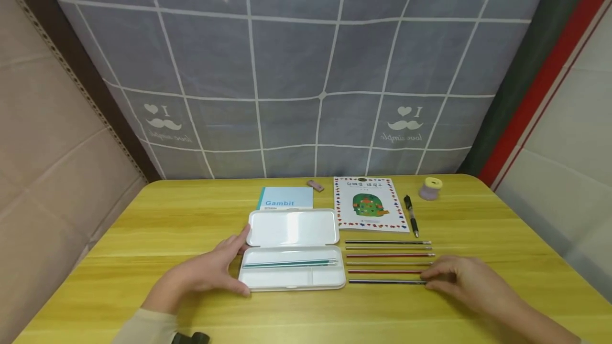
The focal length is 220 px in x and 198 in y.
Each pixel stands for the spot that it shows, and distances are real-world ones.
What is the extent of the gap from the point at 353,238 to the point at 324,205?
120mm

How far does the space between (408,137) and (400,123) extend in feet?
0.180

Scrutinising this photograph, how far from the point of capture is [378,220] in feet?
1.736

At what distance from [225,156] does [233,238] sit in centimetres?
26.9

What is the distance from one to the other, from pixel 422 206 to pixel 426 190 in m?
0.051

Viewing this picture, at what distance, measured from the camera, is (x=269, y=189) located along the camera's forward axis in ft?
2.065

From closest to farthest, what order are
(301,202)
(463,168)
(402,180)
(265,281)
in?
(265,281) → (301,202) → (402,180) → (463,168)

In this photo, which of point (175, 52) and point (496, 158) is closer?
point (175, 52)

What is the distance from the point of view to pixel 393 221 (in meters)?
0.525

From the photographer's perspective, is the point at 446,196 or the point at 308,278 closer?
the point at 308,278

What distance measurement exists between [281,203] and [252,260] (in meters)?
0.178

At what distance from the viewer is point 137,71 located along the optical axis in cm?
46.7

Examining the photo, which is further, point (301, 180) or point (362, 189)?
point (301, 180)

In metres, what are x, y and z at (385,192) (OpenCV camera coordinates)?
(0.215, 0.064, 0.610)

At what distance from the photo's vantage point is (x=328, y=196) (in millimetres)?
608

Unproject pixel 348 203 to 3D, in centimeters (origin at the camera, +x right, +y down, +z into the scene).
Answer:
(10.8, 9.3, 57.8)

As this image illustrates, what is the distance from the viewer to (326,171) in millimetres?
693

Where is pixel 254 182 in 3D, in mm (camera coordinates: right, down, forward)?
(-164, 40, 700)

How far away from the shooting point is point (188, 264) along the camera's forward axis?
0.357 m

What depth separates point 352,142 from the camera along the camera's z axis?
642 mm

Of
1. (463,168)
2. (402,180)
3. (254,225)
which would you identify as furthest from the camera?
(463,168)

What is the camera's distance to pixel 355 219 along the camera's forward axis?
53.2 centimetres

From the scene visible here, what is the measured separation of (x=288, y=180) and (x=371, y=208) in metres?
0.262
